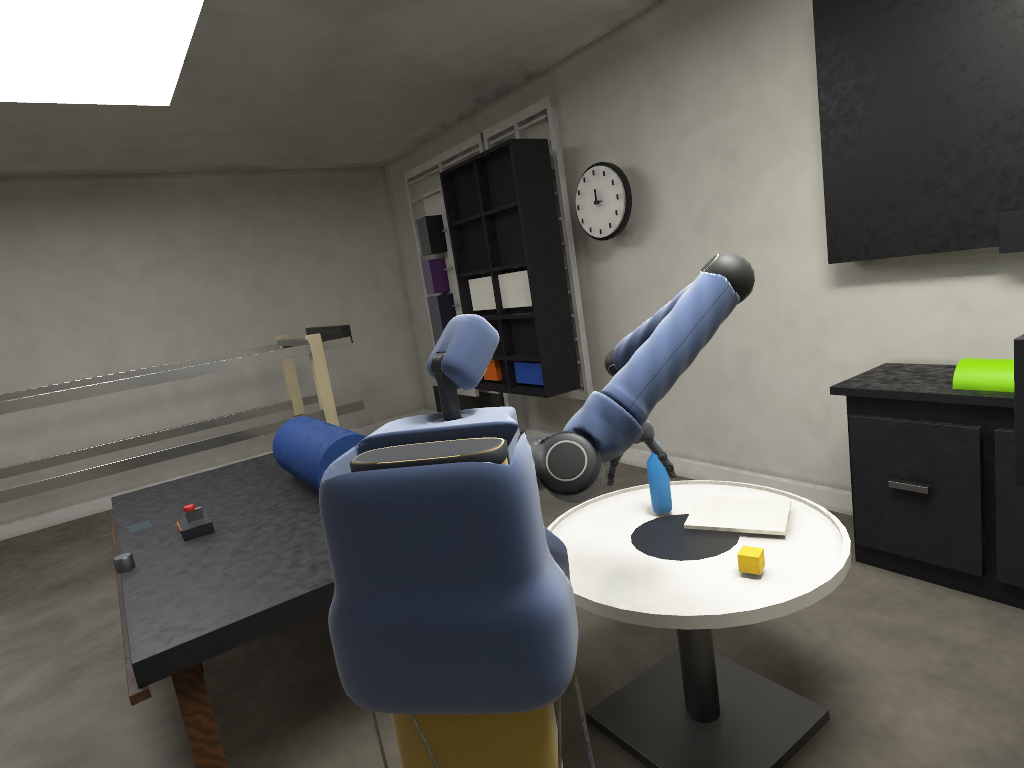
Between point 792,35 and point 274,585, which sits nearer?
point 274,585

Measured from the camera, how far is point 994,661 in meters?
2.269

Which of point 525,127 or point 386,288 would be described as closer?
point 525,127

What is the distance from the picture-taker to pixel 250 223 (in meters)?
6.748

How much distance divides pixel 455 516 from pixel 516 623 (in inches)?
8.08

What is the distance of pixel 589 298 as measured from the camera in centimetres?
507.2

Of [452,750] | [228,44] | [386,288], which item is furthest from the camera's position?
[386,288]

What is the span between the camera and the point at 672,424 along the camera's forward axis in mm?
4630

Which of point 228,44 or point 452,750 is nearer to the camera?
point 452,750

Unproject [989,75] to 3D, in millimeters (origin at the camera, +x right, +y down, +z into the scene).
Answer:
(1988, -1285, 2530)

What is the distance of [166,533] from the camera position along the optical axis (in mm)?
2728

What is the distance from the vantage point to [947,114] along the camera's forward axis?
8.778 feet

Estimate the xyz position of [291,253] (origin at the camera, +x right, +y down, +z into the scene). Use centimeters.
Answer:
(-254.5, -150.6, 701.5)

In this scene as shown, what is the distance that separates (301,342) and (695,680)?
163.04 inches

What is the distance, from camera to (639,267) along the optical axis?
4549 millimetres

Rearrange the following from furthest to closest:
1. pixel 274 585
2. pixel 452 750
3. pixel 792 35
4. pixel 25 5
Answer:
pixel 792 35
pixel 25 5
pixel 274 585
pixel 452 750

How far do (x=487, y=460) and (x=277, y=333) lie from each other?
6.532 m

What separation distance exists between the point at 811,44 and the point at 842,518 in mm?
2634

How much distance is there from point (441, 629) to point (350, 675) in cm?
21.0

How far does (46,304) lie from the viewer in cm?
577.1

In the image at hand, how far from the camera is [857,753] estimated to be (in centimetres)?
196.6

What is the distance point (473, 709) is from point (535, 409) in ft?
16.536

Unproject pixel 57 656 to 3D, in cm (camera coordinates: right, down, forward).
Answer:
(-251.7, 150.9, 336.5)
